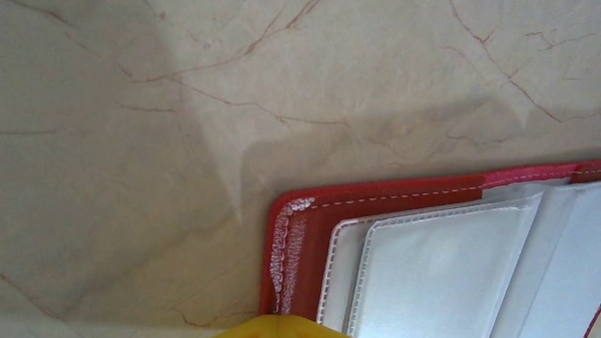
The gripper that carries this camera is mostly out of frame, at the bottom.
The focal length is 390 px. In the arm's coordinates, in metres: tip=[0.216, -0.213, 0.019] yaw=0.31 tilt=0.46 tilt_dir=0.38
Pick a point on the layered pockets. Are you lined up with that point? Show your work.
Layered pockets: at (431, 287)
Spot straight below the gripper: (271, 325)
Offset right in the picture ≈ 0.046 m
Offset up in the picture ≈ 0.001 m
Picture right, in the arm's axes = (cos(yaw), sin(yaw)) = (cos(0.31), sin(0.31)) = (0.952, 0.305)
Picture up, in the arm's axes = (-sin(yaw), cos(yaw)) = (-0.305, 0.952)
Move = offset right × picture right + offset up × picture up = 0.046 × (0.952, 0.305) + 0.001 × (-0.305, 0.952) = (0.043, 0.015) m
Target = tip + move = (0.216, -0.213) + (0.043, 0.015) = (0.259, -0.198) m
Length of the move = √(0.043² + 0.015²) = 0.046 m
Lined up (within 0.02 m)? 0.046 ≥ 0.02, so no
